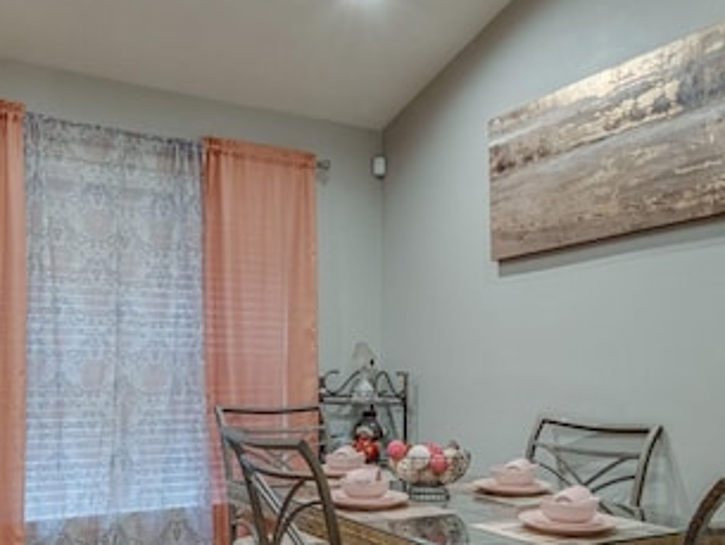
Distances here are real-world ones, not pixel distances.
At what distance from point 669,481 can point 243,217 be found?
7.35ft

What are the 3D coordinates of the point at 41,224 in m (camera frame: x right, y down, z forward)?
(-1.36, -0.19, 3.46)

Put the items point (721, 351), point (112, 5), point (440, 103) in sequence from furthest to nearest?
point (440, 103), point (112, 5), point (721, 351)

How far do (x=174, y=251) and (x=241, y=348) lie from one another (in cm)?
54

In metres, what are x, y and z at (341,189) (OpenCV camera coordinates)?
(-0.11, -0.42, 4.28)

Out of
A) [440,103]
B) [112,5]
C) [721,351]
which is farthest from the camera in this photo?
[440,103]

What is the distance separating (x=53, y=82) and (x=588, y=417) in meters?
2.64

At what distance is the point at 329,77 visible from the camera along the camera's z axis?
389cm

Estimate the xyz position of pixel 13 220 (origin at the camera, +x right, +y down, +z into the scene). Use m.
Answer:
(-1.43, -0.20, 3.34)

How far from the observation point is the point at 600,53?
9.98 feet

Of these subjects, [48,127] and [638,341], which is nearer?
[638,341]

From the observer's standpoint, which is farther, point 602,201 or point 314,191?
point 314,191

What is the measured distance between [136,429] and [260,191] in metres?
1.27

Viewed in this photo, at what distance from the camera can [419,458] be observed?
7.87 ft

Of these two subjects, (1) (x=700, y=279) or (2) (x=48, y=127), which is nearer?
(1) (x=700, y=279)

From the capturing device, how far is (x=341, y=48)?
370 cm

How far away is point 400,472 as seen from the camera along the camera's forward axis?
7.95ft

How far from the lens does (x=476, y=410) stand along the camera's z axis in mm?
3577

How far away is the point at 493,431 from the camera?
3.46 metres

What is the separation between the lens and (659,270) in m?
2.74

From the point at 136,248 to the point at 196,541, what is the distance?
136 cm

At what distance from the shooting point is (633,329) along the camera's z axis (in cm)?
283

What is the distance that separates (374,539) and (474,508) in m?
0.41
